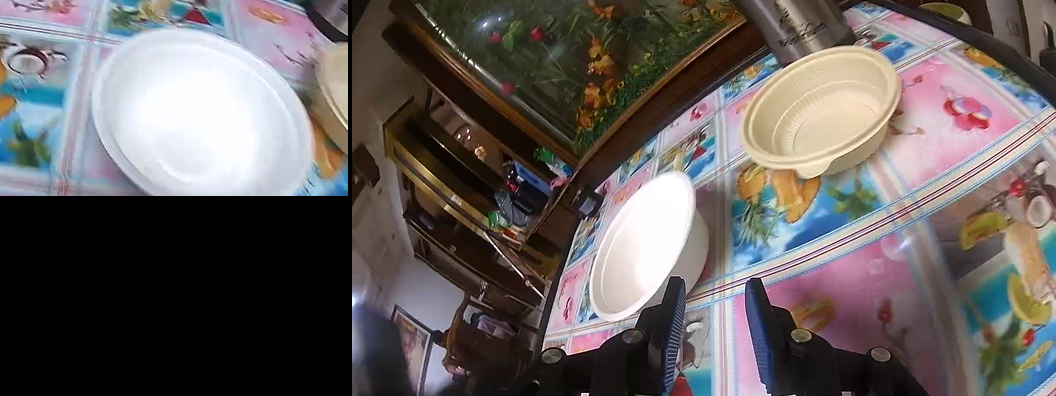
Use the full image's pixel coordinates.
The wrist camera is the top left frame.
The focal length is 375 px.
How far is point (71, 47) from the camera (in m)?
0.305
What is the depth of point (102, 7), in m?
0.350
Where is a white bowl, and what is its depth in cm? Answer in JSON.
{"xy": [202, 121], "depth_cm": 28.7}
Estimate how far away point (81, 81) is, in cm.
28.8
